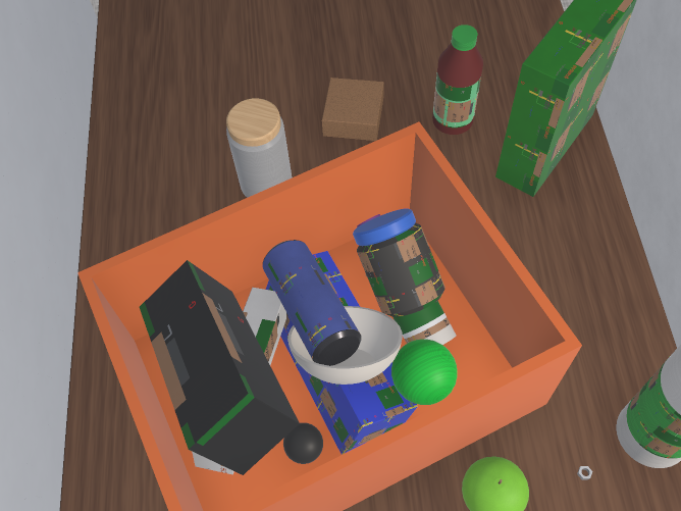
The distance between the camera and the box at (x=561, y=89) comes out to 0.837 m.
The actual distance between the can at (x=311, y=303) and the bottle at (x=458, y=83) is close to 0.381 m.
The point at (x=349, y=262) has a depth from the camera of 0.971 m.
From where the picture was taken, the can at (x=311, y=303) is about 0.760 m away.
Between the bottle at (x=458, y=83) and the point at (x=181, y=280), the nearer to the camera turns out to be the point at (x=181, y=280).
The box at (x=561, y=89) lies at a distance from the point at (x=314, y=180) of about 0.279 m.
